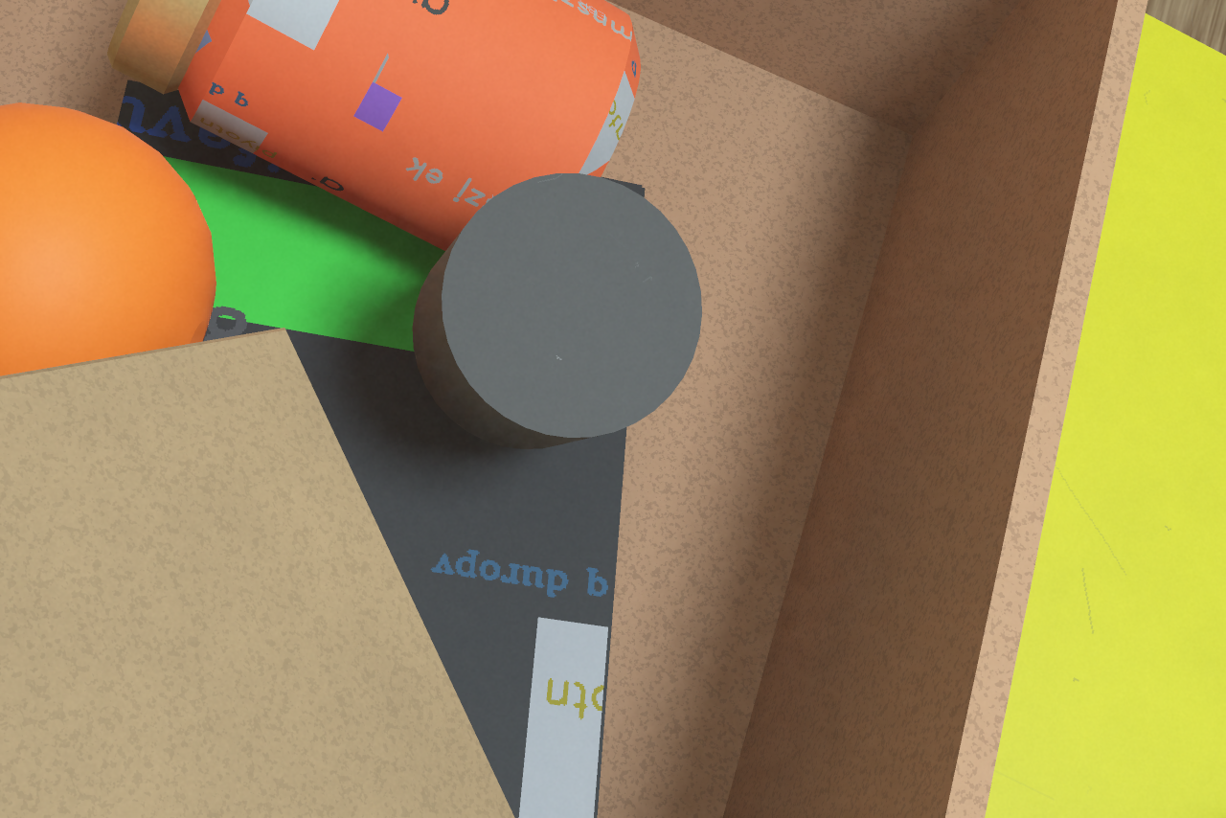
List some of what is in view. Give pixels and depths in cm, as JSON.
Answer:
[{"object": "cylinder", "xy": [557, 313], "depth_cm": 26.6}]

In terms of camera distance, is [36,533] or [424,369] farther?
[424,369]

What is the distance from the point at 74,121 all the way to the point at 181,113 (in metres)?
0.07

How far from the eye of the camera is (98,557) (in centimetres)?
21.7

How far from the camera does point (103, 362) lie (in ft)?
0.77

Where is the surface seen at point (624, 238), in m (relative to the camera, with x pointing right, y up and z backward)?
(0.002, 0.030, -0.270)

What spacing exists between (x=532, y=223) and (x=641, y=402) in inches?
1.46

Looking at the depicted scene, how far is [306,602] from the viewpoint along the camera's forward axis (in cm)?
24.1

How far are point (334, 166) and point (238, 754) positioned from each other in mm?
132

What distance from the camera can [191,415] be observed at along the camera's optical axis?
24.1 centimetres

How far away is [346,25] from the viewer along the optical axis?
0.29 metres

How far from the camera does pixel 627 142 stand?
1.297 feet

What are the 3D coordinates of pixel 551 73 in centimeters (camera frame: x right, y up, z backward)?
(-1.2, 6.7, -30.3)

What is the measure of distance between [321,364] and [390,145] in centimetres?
5.9

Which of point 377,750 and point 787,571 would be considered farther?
point 787,571

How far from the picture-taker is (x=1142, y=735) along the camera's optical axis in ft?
1.22

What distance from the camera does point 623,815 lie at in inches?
12.93

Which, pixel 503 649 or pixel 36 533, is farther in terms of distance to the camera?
pixel 503 649
